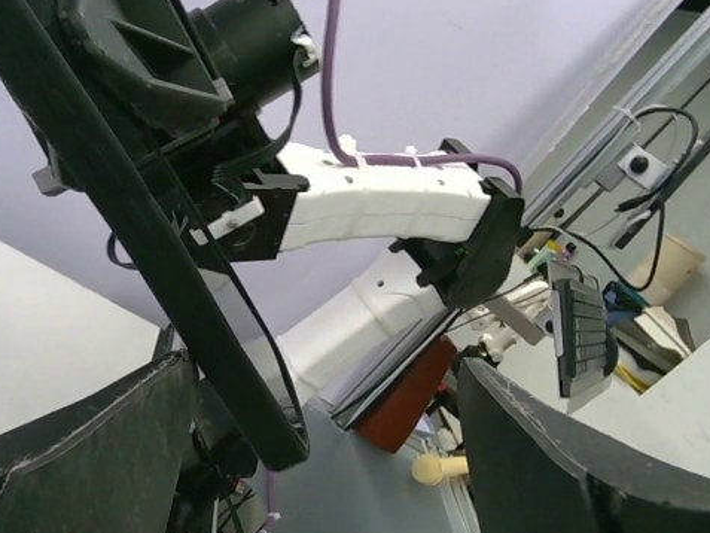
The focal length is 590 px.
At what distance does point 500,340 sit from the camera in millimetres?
1558

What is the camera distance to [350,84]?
77.9 centimetres

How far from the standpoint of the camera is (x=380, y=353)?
90.0cm

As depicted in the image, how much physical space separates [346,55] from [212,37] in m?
0.504

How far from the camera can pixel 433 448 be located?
1071 mm

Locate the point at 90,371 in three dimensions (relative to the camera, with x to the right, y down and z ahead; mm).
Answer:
(-292, 115, 630)

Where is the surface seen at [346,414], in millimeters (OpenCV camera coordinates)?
(-14, 232, 906)

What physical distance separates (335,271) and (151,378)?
75.3cm

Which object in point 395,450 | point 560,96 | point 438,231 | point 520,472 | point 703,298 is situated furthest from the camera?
point 703,298

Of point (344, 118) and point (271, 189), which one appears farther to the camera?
point (344, 118)

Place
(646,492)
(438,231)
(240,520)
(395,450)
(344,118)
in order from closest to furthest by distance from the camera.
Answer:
(646,492) → (438,231) → (240,520) → (344,118) → (395,450)

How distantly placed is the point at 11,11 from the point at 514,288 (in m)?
0.903

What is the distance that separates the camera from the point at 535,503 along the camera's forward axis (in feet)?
0.283

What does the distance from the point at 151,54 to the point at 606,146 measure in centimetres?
70.3

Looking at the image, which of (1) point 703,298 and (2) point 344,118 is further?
(1) point 703,298

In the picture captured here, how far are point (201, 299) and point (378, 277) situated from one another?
40.6 cm

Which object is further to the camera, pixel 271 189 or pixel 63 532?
pixel 271 189

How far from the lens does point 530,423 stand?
9.7 cm

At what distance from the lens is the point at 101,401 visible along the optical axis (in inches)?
4.17

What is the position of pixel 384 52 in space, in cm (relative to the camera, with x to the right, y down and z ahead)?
(3.8, -27.5, 77.1)

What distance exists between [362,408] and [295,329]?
0.390 meters

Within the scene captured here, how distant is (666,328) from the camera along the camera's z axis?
2615mm

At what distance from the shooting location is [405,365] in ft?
2.863
